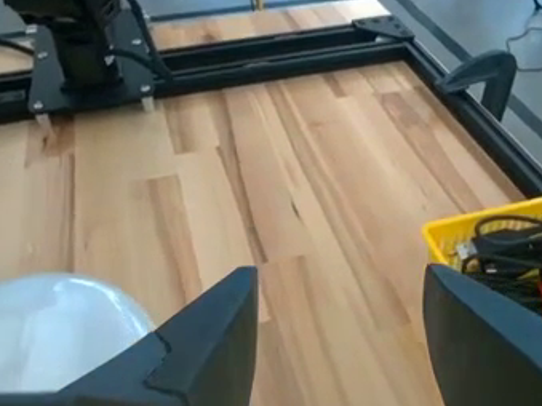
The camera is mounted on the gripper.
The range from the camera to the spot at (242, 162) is 20 inches.
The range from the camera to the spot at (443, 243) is 14 inches.
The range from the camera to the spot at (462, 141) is 20 inches.
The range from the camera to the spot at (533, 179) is 18 inches.
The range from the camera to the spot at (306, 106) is 22 inches.
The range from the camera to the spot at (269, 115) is 22 inches.
